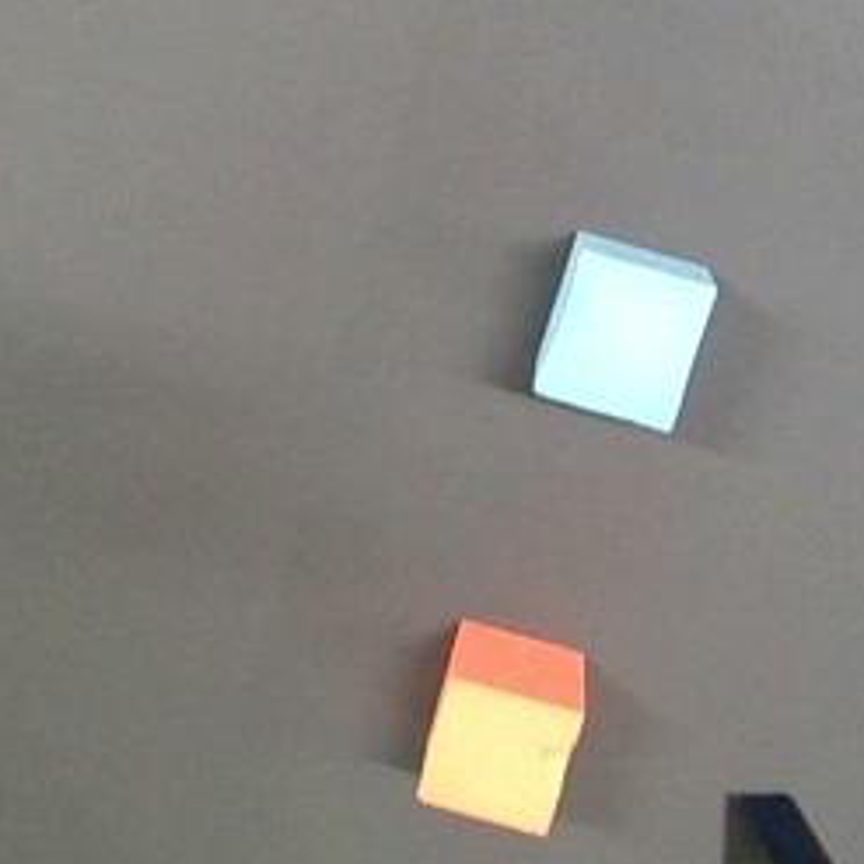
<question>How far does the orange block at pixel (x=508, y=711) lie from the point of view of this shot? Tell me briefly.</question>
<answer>58 centimeters, roughly.</answer>
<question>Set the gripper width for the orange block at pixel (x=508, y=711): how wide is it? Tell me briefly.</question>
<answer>Somewhere near 6 centimeters.</answer>
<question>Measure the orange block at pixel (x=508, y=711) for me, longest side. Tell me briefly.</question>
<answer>8 centimeters or so.</answer>
